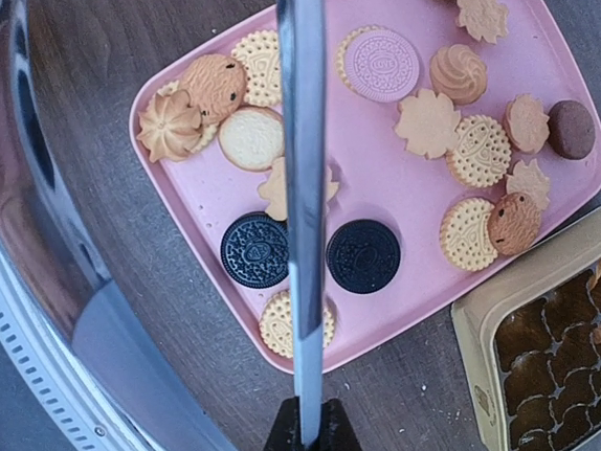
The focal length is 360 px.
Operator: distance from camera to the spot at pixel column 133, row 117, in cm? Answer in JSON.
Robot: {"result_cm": 19.5}
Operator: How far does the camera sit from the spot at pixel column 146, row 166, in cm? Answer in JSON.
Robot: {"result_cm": 20.0}
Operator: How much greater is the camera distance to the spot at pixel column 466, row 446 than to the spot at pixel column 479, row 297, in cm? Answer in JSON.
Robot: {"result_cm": 5.1}
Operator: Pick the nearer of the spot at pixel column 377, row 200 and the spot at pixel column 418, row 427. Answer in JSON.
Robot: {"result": "spot at pixel column 377, row 200"}
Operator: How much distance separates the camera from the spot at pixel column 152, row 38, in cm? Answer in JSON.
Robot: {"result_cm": 20.1}
